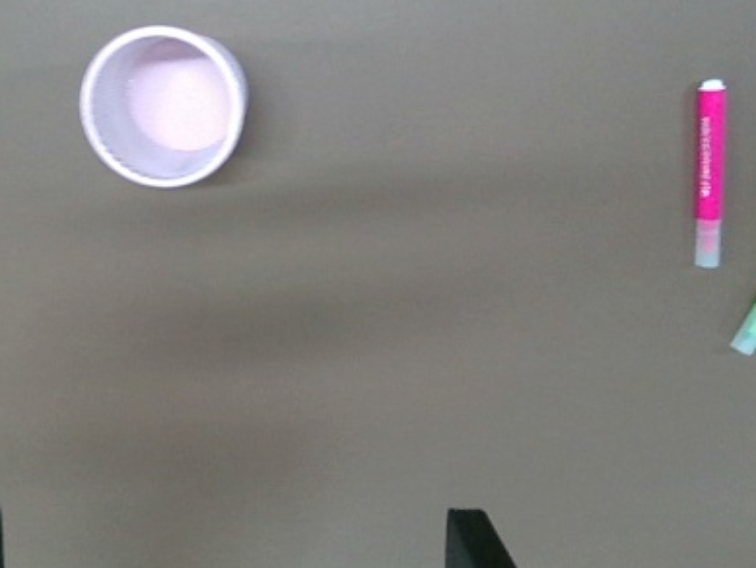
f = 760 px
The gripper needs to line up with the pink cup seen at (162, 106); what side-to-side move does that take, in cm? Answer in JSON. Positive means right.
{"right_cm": -6.7}

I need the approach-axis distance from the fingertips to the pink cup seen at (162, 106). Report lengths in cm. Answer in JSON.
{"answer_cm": 36.1}

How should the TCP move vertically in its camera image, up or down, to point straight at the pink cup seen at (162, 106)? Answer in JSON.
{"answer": "up"}

